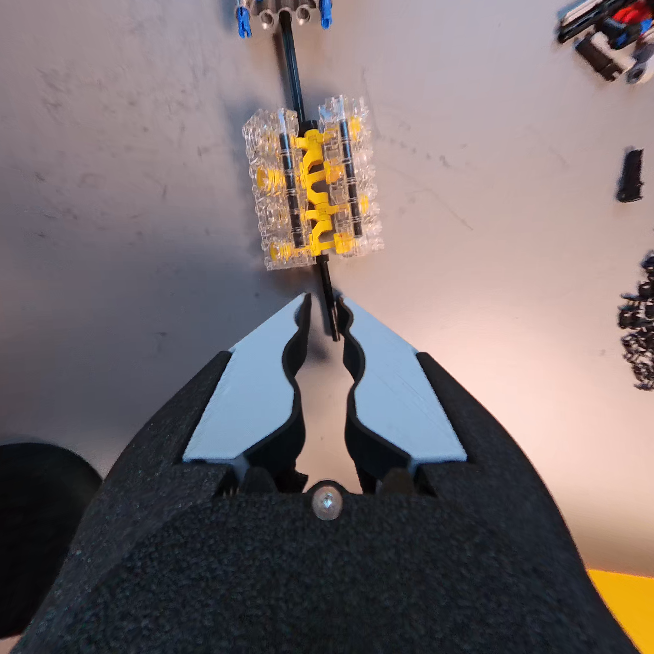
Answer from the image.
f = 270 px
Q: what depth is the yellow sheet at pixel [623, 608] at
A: 16.7 centimetres
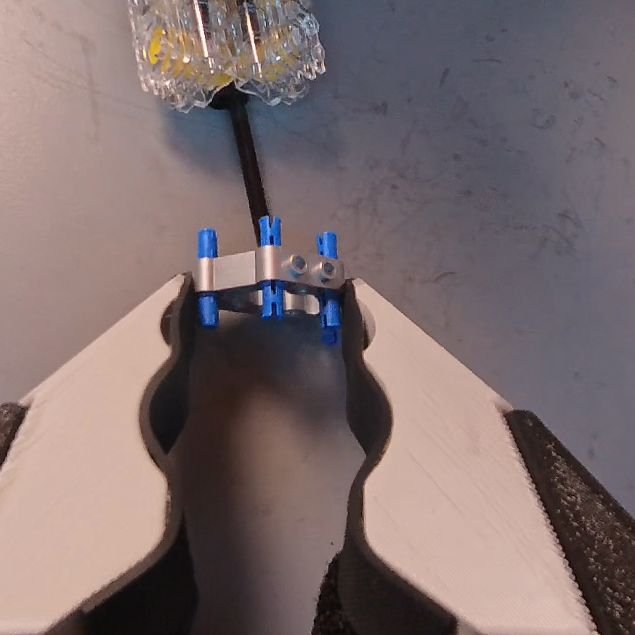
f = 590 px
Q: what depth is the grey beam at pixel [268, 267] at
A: 12.9 centimetres
